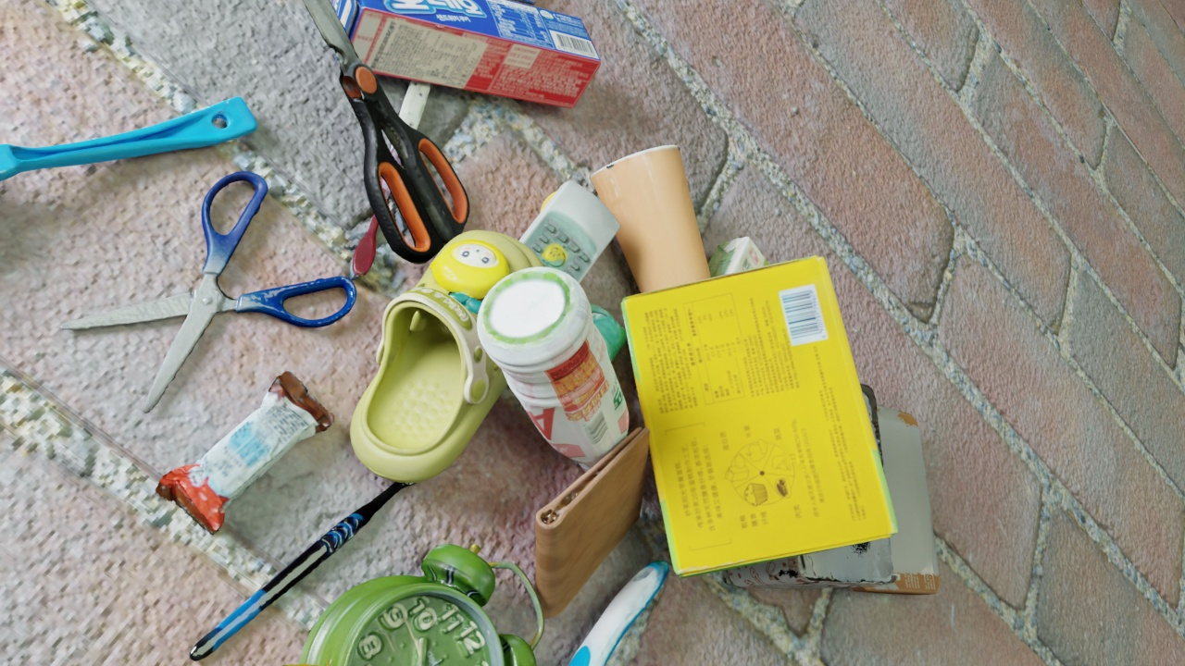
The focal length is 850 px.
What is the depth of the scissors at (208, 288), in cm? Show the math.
Edge pixels: (78, 329), (248, 171)
Real size parallel to the image plane ≈ 14.4 cm
Size in the image = √((248 - 78)² + (329 - 171)²) = 232 px
Distance = focal length × real size / size in the image = 850 × 14.4 / 232 = 52.8 cm
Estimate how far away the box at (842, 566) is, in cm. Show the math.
Edge pixels: (722, 572), (938, 571)
Real size parallel to the image plane ≈ 19.3 cm
Size in the image = √((938 - 722)² + (572 - 571)²) = 216 px
Distance = focal length × real size / size in the image = 850 × 19.3 / 216 = 75.9 cm
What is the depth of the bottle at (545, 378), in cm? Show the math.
Edge pixels: (505, 276), (617, 444)
Real size parallel to the image plane ≈ 13.5 cm
Size in the image = √((617 - 505)² + (444 - 276)²) = 202 px
Distance = focal length × real size / size in the image = 850 × 13.5 / 202 = 56.8 cm
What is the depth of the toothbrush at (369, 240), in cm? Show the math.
Edge pixels: (421, 83), (355, 278)
Real size parallel to the image plane ≈ 15.0 cm
Size in the image = √((421 - 355)² + (278 - 83)²) = 206 px
Distance = focal length × real size / size in the image = 850 × 15.0 / 206 = 61.9 cm
